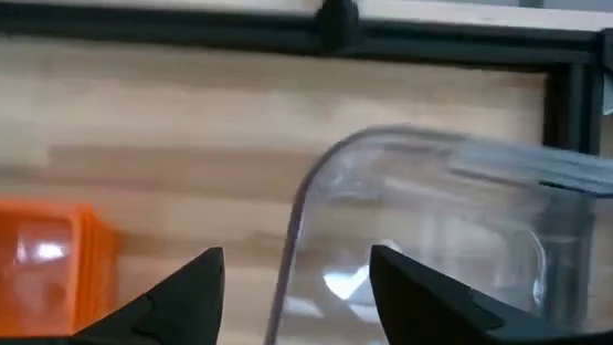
the red-orange basket located at (7, 265) lateral position vs fingertips (centimetres; use signs: + is left) ... +18.4
EE vertical move in image to aim at the red-orange basket located at (7, 265) ... down
fingertip plane to the red-orange basket located at (7, 265) (centimetres) ... 10.8
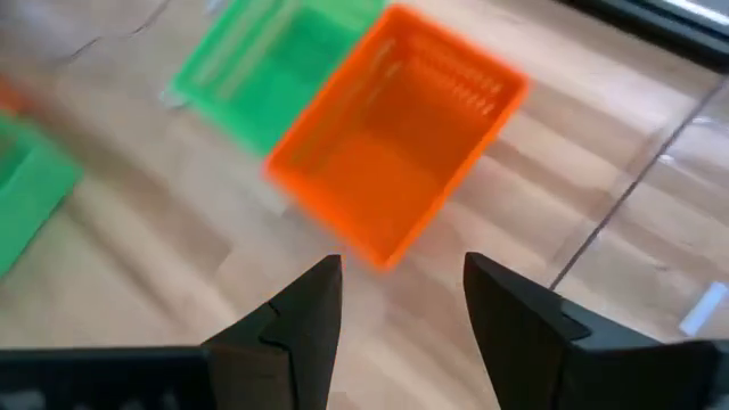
fingertip plane to the red basket located at (392, 148) (centimetres) ... 20.9
